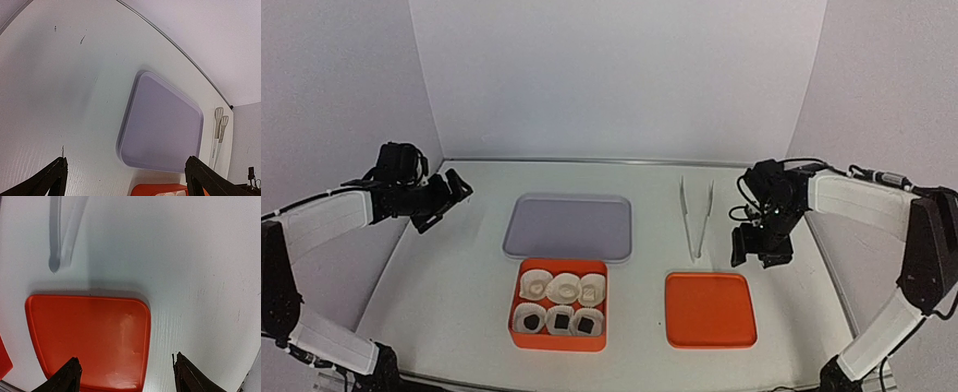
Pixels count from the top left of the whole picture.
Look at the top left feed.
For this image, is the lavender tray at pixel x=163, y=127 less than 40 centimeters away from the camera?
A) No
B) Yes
B) Yes
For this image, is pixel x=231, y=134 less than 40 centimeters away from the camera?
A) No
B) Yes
A) No
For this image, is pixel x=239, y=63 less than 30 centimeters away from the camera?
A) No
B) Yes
A) No
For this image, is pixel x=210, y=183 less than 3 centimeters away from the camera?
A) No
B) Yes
A) No
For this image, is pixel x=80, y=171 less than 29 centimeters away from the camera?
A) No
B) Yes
B) Yes
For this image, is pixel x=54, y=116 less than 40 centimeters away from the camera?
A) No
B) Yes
B) Yes
